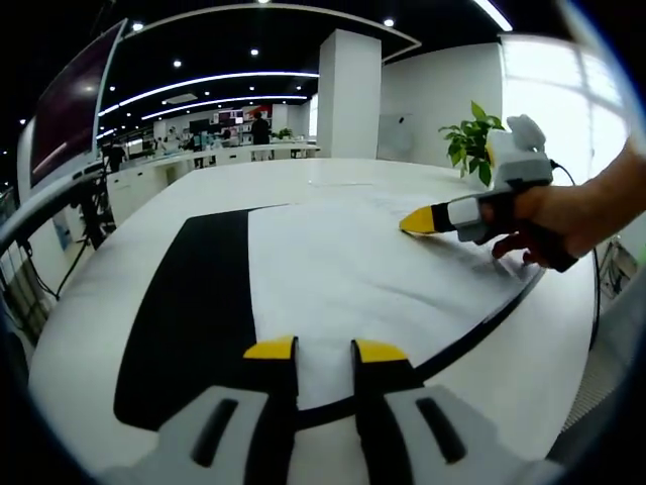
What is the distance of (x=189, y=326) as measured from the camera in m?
0.121

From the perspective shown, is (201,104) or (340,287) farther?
(201,104)

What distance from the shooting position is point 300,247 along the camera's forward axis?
0.220 metres

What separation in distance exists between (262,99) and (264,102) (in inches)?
5.44

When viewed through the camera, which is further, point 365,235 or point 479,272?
point 365,235

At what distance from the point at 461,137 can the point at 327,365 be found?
3.126ft

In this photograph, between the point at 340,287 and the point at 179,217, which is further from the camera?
the point at 179,217

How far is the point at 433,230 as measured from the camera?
0.197 meters

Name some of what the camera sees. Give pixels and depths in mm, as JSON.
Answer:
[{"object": "potted plant", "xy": [469, 136], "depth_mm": 640}, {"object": "white pillar", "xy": [348, 96], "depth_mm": 2324}]

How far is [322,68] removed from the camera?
7.889 ft

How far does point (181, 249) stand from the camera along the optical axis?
0.214m

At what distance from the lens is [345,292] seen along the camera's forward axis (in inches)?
6.27

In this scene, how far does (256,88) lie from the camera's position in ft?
16.264

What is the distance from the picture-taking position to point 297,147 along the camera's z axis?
233.3cm

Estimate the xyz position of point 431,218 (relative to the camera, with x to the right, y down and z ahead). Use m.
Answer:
(0.107, -0.024, 0.195)

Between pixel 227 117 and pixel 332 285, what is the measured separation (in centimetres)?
519.0

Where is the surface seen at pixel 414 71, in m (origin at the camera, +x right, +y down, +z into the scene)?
(1.449, -2.784, 2.386)

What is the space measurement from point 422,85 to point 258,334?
3.656 m
